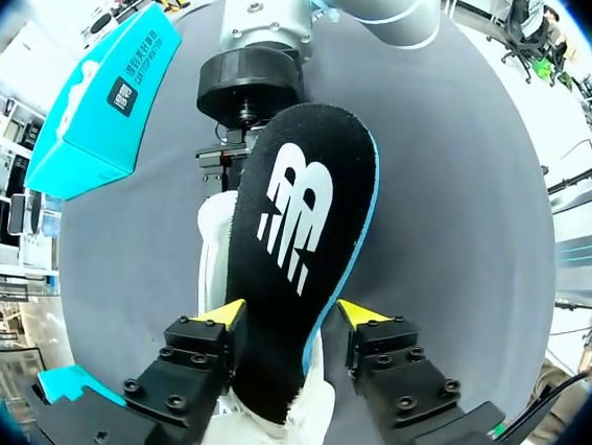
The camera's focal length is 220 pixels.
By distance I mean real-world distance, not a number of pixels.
Measured point to point, pixel <195, 135> and pixel <463, 230> are 345 millimeters apart.
Pixel <379, 91> appears at a camera distance of 231 millimeters.
The estimated depth of pixel <412, 230> from the camera is 199 millimeters.
Ranking pixel <463, 230> and pixel <103, 209> by depth, the farther comes out as pixel <103, 209>.
The picture puts pixel <466, 262> at a depth of 184 millimeters.
